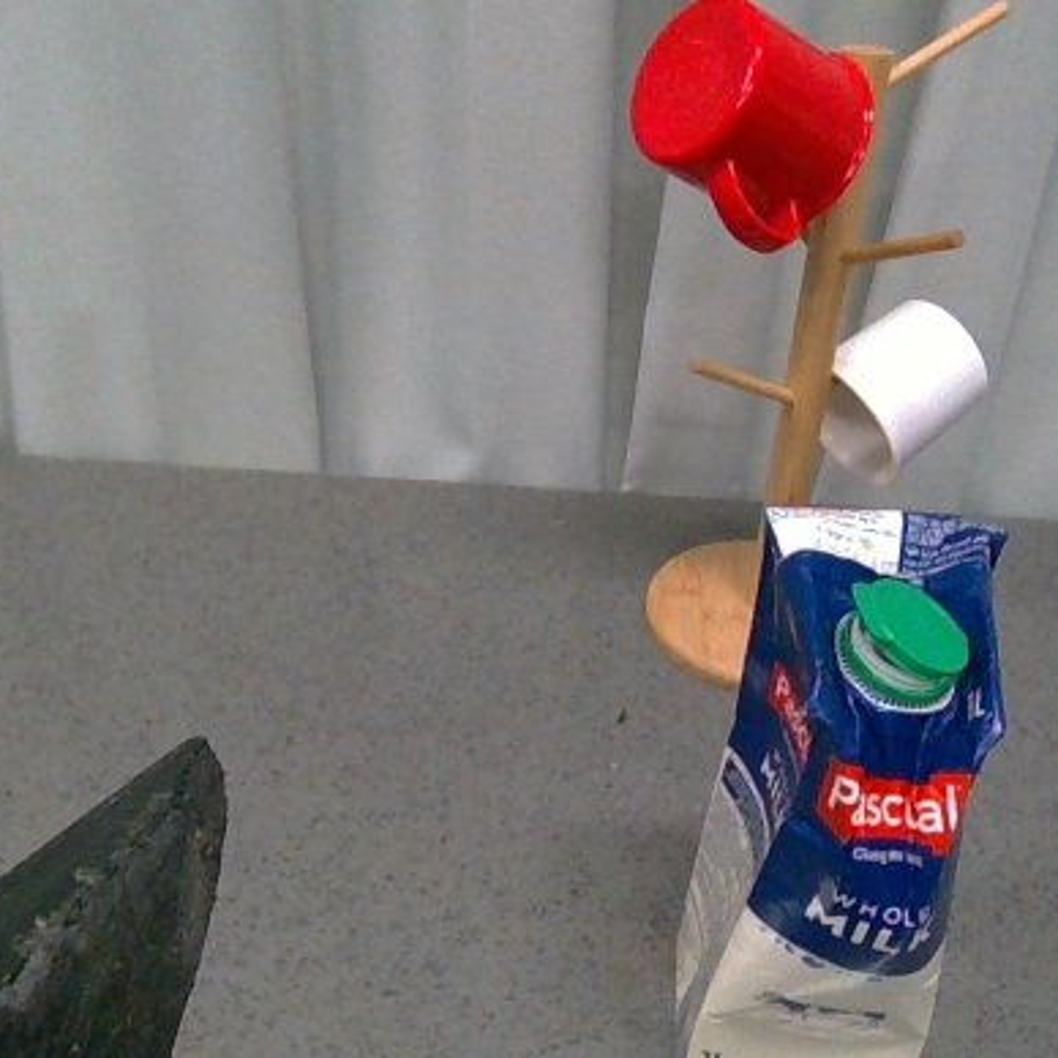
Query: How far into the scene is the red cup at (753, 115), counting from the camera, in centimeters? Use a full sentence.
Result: The estimated depth of the red cup at (753, 115) from the camera is 39.3 cm.
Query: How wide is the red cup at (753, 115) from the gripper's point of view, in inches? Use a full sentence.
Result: Width-wise, the red cup at (753, 115) comes in at 3.6 in.
